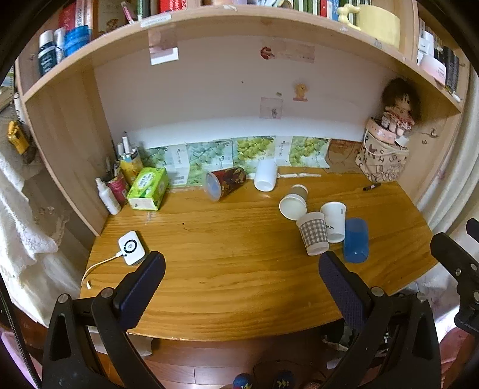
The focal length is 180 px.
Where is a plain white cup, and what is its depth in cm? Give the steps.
Pixel: (266, 169)
Edge pixels: (255, 172), (276, 176)
Size in the image = sqrt((276 - 255)**2 + (176 - 172)**2) = 21 px
Actual size ~ 6.3 cm
Depth = focal length * actual size / size in the image = 180 * 6.3 / 21 = 54.0 cm
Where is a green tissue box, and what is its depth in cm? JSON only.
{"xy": [145, 195], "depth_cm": 45.6}
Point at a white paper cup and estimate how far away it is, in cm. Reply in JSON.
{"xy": [335, 209], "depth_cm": 41.0}
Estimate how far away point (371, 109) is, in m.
0.502
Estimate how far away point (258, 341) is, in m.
0.797
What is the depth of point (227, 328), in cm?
28.9
